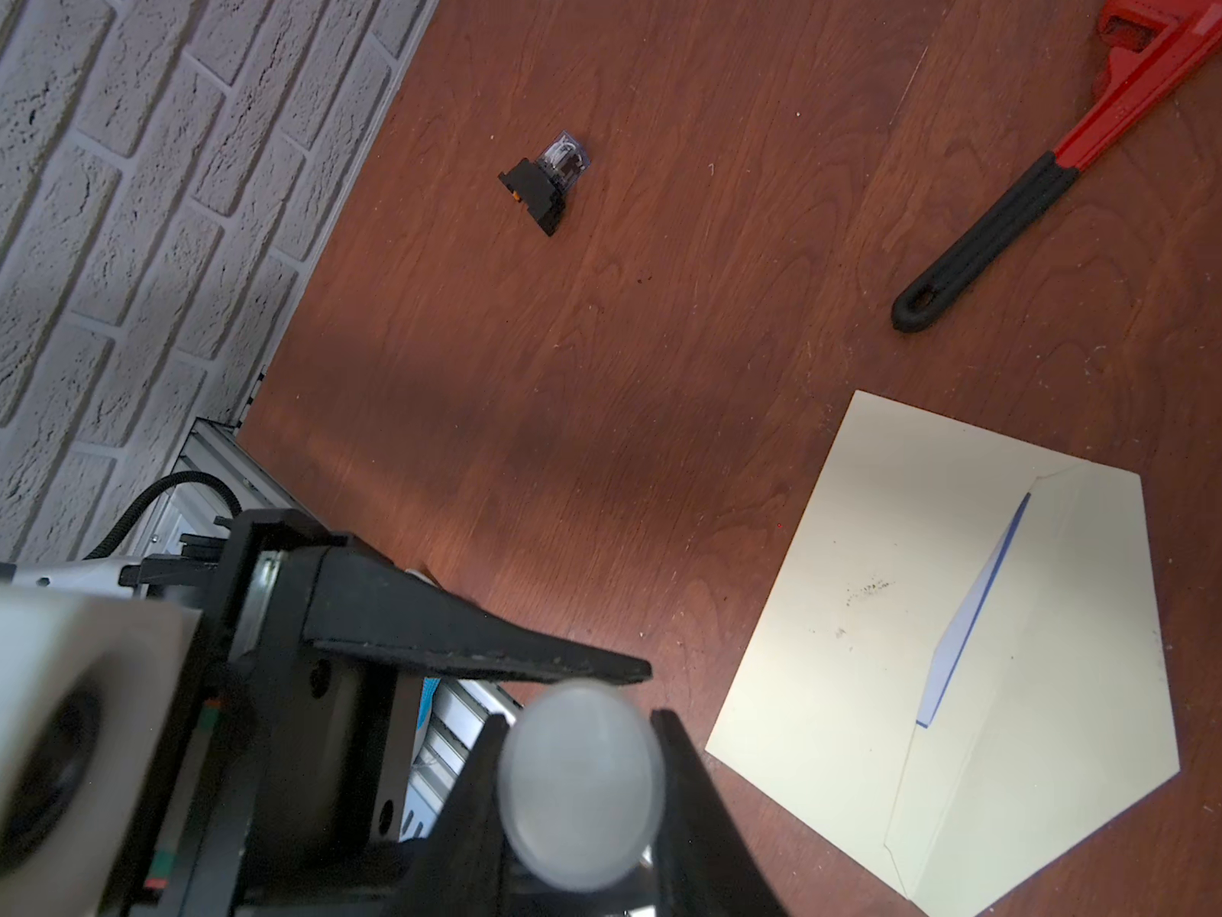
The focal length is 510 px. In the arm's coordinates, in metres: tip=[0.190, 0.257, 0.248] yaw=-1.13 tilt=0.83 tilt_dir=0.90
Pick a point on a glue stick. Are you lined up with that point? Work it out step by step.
Glue stick: pixel (584, 793)
Going straight down, the gripper lands at: (574, 741)
Error right in the picture ≈ 0.009 m
Error up in the picture ≈ -0.003 m
Picture right, in the arm's axes = (cos(yaw), sin(yaw)) = (cos(-1.13), sin(-1.13)) = (0.427, -0.904)
Picture up, in the arm's axes = (-sin(yaw), cos(yaw)) = (0.904, 0.427)
Move = error right * picture right + error up * picture up = 0.009 * (0.427, -0.904) + (-0.003) * (0.904, 0.427) = (0.001, -0.009) m
New position = tip + move = (0.190, 0.257) + (0.001, -0.009) = (0.191, 0.248) m
Distance to move = sqrt(0.001^2 + (-0.009)^2) = 0.009 m
Lined up (within 0.02 m)? 0.009 < 0.02, so yes
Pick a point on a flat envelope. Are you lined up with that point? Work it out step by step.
Flat envelope: pixel (868, 635)
Going straight down, the gripper lands at: (574, 741)
Error right in the picture ≈ 0.062 m
Error up in the picture ≈ 0.002 m
Picture right, in the arm's axes = (cos(yaw), sin(yaw)) = (cos(-1.13), sin(-1.13)) = (0.427, -0.904)
Picture up, in the arm's axes = (-sin(yaw), cos(yaw)) = (0.904, 0.427)
Move = error right * picture right + error up * picture up = 0.062 * (0.427, -0.904) + 0.002 * (0.904, 0.427) = (0.028, -0.055) m
New position = tip + move = (0.190, 0.257) + (0.028, -0.055) = (0.218, 0.202) m
Distance to move = sqrt(0.028^2 + (-0.055)^2) = 0.062 m
Lined up (within 0.02 m)? 0.062 >= 0.02, so no
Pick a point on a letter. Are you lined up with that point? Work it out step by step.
Letter: pixel (975, 604)
Going straight down, the gripper lands at: (574, 741)
Error right in the picture ≈ 0.113 m
Error up in the picture ≈ 0.016 m
Picture right, in the arm's axes = (cos(yaw), sin(yaw)) = (cos(-1.13), sin(-1.13)) = (0.427, -0.904)
Picture up, in the arm's axes = (-sin(yaw), cos(yaw)) = (0.904, 0.427)
Move = error right * picture right + error up * picture up = 0.113 * (0.427, -0.904) + 0.016 * (0.904, 0.427) = (0.063, -0.095) m
New position = tip + move = (0.190, 0.257) + (0.063, -0.095) = (0.253, 0.162) m
Distance to move = sqrt(0.063^2 + (-0.095)^2) = 0.114 m
Lined up (within 0.02 m)? 0.114 >= 0.02, so no
